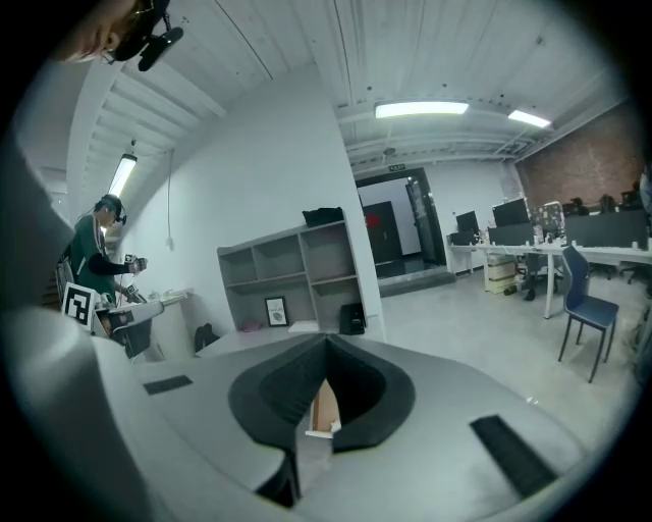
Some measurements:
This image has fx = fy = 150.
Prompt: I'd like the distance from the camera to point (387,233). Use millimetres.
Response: 3866

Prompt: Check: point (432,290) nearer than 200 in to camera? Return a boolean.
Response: True

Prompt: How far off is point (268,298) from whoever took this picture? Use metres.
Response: 0.976

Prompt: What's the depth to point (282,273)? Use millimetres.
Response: 954

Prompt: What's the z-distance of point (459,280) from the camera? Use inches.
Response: 106.9

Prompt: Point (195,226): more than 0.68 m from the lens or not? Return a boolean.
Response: True

